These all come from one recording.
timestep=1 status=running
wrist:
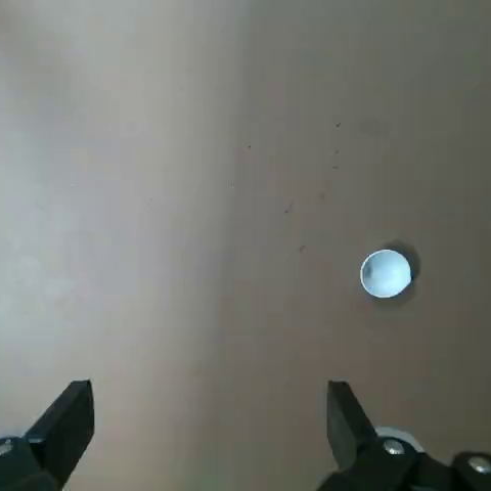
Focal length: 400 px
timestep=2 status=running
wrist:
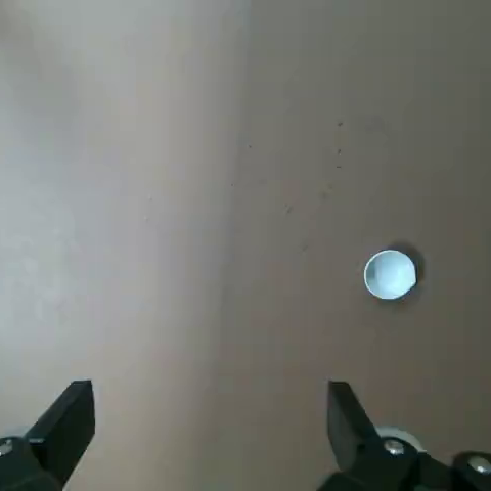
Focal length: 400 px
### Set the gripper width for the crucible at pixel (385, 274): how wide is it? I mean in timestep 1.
0.07 metres

